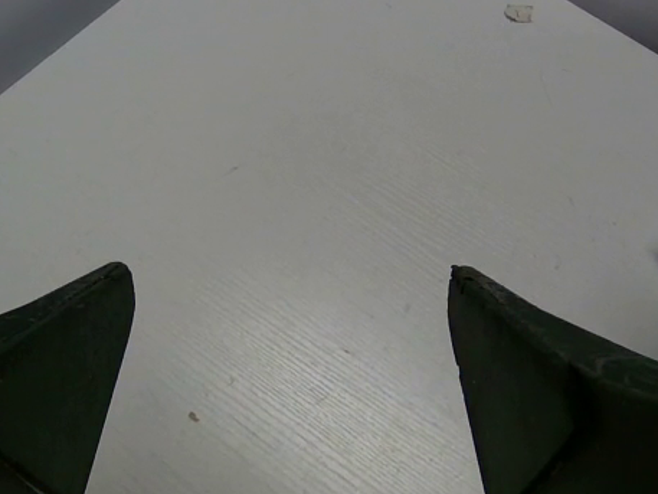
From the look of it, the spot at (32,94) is 40 cm from the camera.
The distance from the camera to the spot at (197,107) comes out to 41 cm.
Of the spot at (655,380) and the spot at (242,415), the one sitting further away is the spot at (242,415).
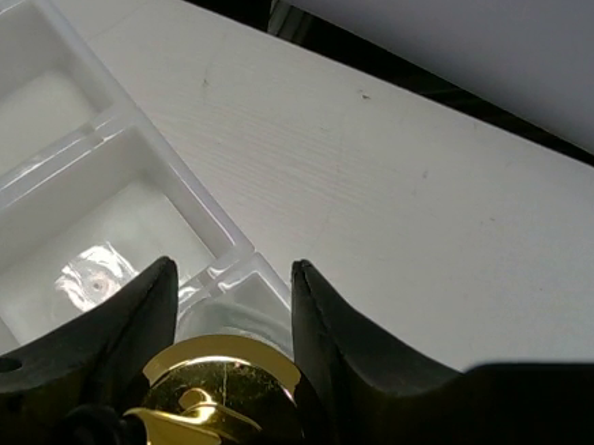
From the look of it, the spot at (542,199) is 45 cm from the camera.
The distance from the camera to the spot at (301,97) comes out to 44 cm.
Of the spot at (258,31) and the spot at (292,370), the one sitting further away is the spot at (258,31).
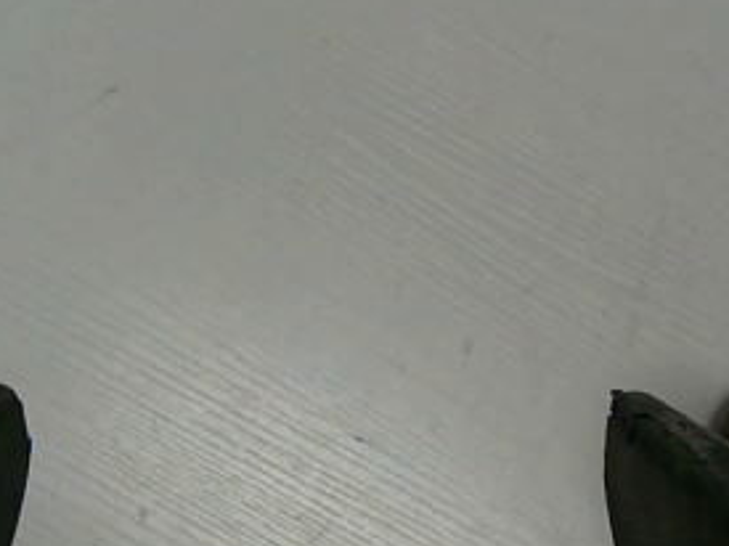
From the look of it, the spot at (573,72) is 42 cm from the camera.
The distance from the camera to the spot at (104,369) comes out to 33 cm.
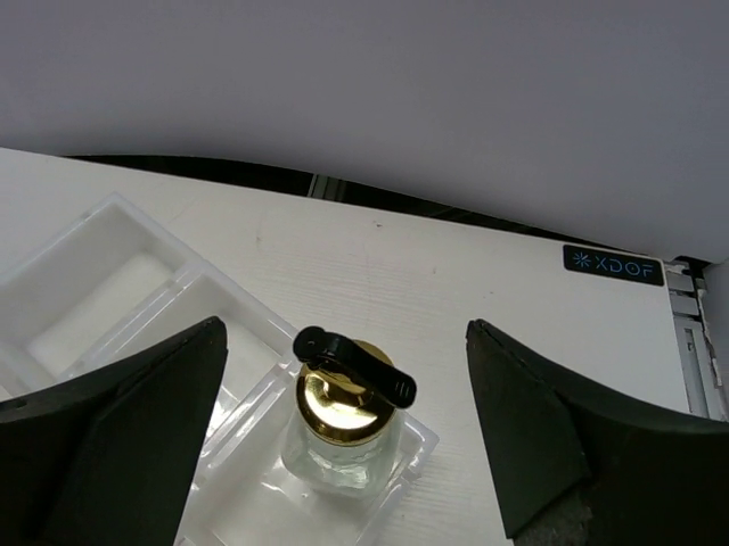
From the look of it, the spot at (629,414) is 7 cm from the camera.
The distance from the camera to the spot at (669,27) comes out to 31 cm.
